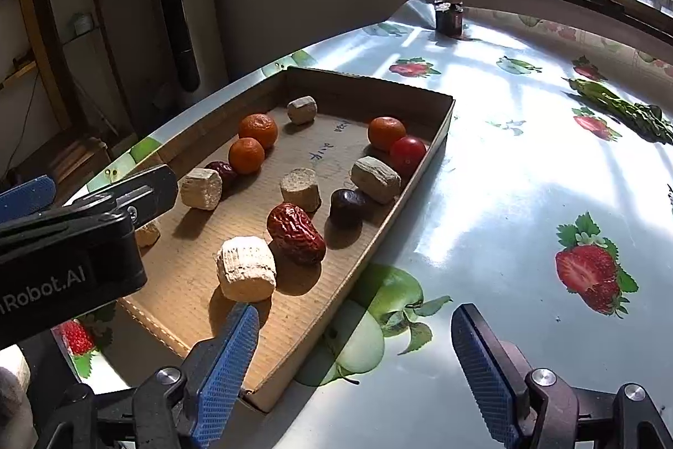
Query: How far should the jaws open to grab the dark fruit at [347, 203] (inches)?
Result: It measures about 1 inch.
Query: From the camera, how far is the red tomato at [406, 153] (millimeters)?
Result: Its depth is about 260 millimeters.
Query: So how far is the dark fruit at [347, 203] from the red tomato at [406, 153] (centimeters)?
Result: Just about 7 centimeters.
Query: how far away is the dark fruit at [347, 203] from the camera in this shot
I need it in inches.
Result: Estimated at 9 inches.
